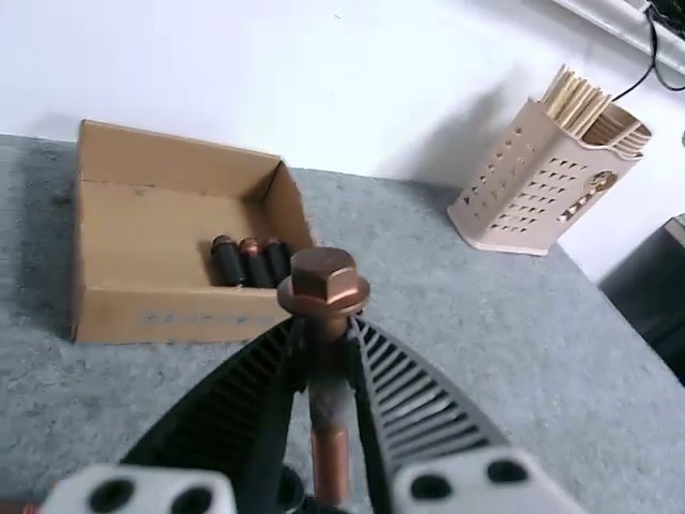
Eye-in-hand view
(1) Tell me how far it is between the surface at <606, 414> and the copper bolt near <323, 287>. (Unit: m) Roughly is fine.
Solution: 0.43 m.
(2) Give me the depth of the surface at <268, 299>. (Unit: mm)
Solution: 297 mm.
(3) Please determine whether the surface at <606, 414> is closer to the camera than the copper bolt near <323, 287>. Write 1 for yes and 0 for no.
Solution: 0
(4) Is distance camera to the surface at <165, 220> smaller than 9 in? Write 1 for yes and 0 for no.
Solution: 0
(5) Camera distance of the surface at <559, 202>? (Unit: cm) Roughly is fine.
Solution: 53 cm.
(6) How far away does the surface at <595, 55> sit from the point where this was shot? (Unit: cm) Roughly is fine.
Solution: 54 cm.
